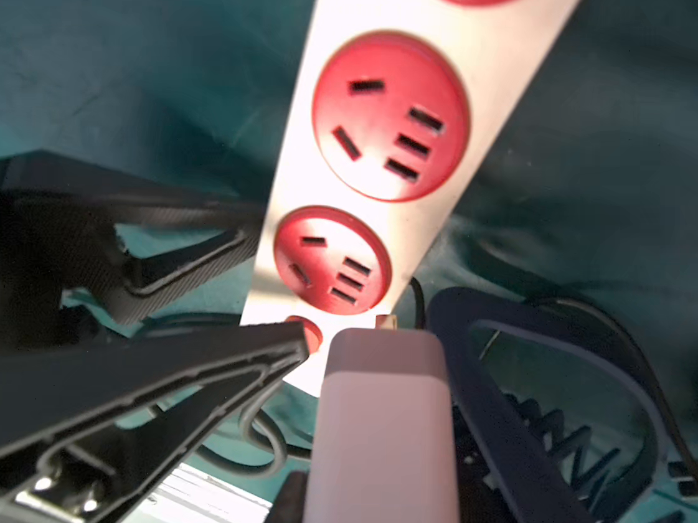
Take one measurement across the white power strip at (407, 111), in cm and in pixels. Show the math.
Real span ≈ 4.5 cm
Edges: (304, 49), (483, 158)
Apparent span = sqrt((483 - 304)^2 + (158 - 49)^2) = 210 px
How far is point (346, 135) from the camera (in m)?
0.10
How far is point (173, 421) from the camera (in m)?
0.12
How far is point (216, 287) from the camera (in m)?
0.19
